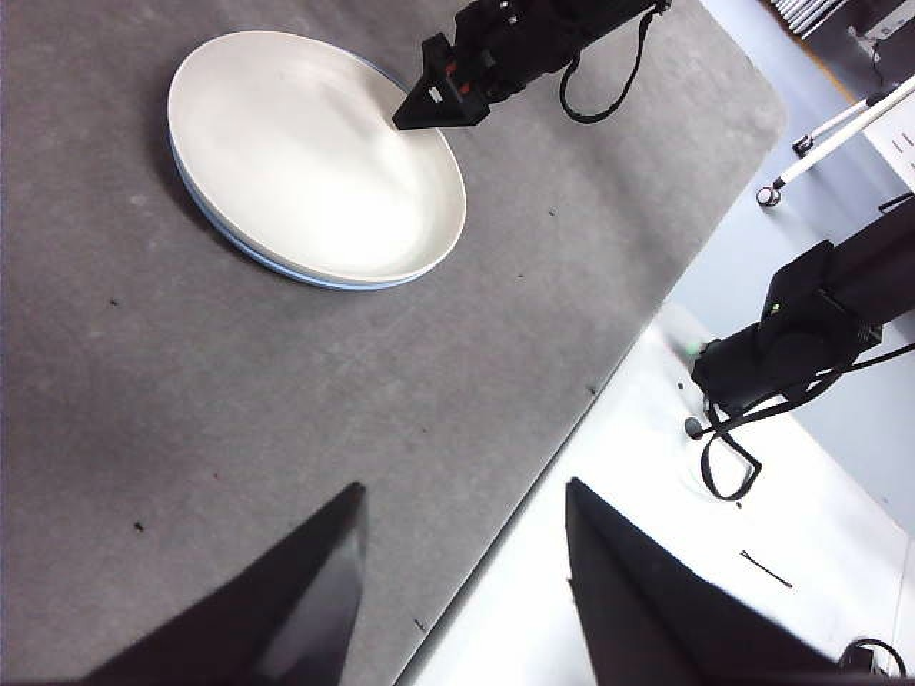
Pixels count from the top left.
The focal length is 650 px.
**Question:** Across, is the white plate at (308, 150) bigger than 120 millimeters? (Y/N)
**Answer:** Y

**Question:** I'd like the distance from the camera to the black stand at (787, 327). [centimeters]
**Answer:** I'd estimate 46.1 centimeters.

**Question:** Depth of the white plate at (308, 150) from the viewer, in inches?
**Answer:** It's about 18.1 inches away.

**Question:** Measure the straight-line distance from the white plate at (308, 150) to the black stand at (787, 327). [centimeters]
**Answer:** Just about 36.1 centimeters.

